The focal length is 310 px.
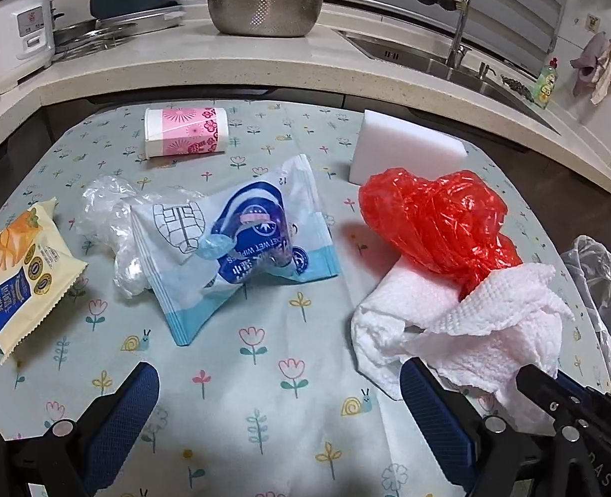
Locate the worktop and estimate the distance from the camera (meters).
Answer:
(276, 429), 0.142 meters

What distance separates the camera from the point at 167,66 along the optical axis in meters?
0.348

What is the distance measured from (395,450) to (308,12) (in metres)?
0.679

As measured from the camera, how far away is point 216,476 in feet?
0.390

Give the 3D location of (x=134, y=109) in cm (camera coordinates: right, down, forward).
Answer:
(-24.9, -21.6, 38.0)

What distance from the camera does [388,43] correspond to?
77.3cm

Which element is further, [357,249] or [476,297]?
[357,249]

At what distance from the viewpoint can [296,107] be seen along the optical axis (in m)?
0.413

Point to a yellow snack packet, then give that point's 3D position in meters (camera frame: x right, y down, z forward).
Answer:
(16,273), at (-0.199, 0.013, 0.143)

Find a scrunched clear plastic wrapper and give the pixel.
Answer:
[111, 213]

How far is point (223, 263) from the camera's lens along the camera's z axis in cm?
15.6

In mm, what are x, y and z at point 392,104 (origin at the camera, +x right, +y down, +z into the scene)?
(139, -225, 432)

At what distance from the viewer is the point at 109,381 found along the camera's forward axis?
14.1cm

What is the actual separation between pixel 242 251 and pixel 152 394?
86 mm

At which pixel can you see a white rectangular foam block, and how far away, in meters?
(406, 148), 0.257 meters

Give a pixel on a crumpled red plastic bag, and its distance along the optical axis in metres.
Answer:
(441,218), 0.181 metres

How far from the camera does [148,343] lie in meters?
0.162

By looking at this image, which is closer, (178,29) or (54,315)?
(54,315)

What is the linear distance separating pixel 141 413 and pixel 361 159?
0.855ft

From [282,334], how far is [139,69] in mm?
413

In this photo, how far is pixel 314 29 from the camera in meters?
0.663

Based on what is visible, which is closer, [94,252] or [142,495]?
[142,495]
